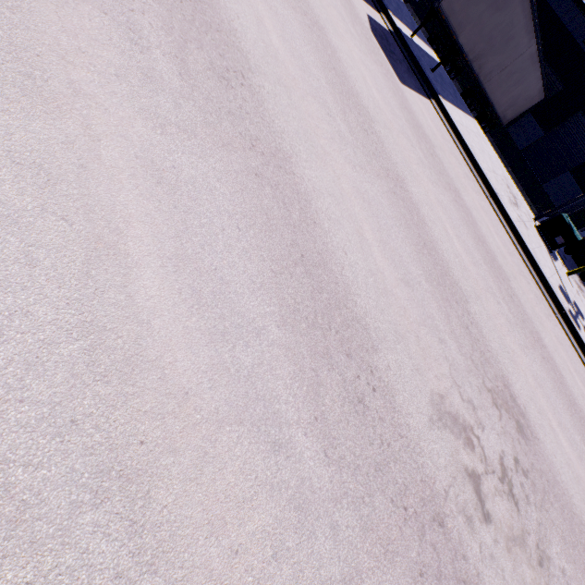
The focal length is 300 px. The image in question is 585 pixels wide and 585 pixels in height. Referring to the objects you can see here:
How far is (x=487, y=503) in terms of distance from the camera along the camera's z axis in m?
4.21

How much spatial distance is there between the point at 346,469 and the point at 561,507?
5.37 metres

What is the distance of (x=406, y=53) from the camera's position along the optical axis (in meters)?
13.2

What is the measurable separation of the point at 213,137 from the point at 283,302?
237 centimetres

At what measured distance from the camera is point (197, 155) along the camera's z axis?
356 centimetres

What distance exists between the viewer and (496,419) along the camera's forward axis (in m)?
5.30

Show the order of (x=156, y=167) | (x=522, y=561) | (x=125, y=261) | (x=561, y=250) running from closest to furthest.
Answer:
(x=125, y=261) → (x=156, y=167) → (x=522, y=561) → (x=561, y=250)

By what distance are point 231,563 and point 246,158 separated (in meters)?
4.28

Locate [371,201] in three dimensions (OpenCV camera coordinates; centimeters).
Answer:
(153, -178, 575)

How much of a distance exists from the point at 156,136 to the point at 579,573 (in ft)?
29.9

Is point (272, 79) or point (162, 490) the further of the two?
point (272, 79)

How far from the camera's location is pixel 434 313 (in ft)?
18.0

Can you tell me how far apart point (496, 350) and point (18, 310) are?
7.82 meters

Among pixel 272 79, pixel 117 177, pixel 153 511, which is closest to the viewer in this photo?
pixel 153 511

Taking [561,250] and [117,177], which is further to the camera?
[561,250]

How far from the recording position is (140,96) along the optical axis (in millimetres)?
3400

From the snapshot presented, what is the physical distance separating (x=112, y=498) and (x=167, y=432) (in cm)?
48

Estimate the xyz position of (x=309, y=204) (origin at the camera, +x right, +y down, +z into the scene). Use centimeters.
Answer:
(25, -134, 451)

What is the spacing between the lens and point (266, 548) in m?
2.35

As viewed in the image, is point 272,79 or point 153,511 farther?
point 272,79

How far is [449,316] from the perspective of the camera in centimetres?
579

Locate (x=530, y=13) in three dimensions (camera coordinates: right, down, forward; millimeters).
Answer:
(10288, -12042, 12752)

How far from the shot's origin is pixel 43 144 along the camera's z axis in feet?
8.41
